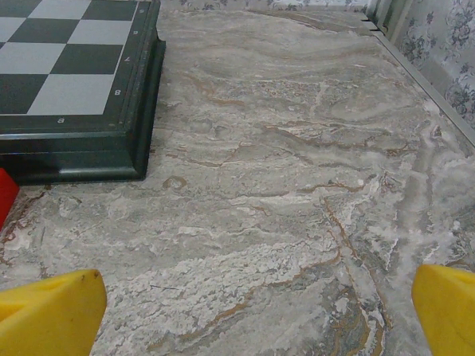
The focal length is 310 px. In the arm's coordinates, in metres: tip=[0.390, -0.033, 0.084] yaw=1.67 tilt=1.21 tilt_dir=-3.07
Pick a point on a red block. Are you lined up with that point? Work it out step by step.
Red block: at (9, 189)
Spot straight below the gripper: (249, 344)
Gap right in the picture ~ -0.139 m
Gap up in the picture ~ 0.076 m
Picture right, in the arm's axes = (cos(yaw), sin(yaw)) = (cos(1.67), sin(1.67)) = (-0.099, 0.995)
Picture up, in the arm's axes = (-sin(yaw), cos(yaw)) = (-0.995, -0.099)
Move = gap right * picture right + gap up * picture up = -0.139 * (-0.099, 0.995) + 0.076 * (-0.995, -0.099) = (-0.062, -0.146) m
New position = tip + move = (0.390, -0.033) + (-0.062, -0.146) = (0.328, -0.179) m
Length of the move = sqrt((-0.062)**2 + (-0.146)**2) = 0.159 m
Lined up (within 0.02 m)? 0.159 >= 0.02, so no
